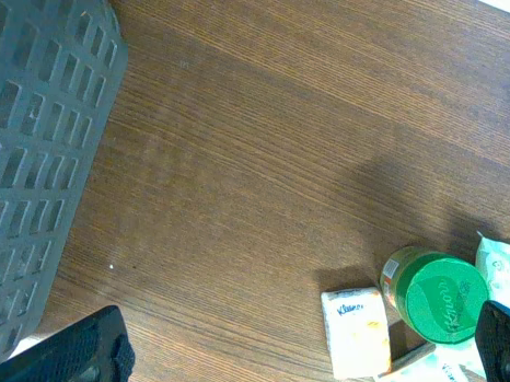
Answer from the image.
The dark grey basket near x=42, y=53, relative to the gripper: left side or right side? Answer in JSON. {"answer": "left"}
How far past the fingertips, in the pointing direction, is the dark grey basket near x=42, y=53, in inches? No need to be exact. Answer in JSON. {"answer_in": 7}
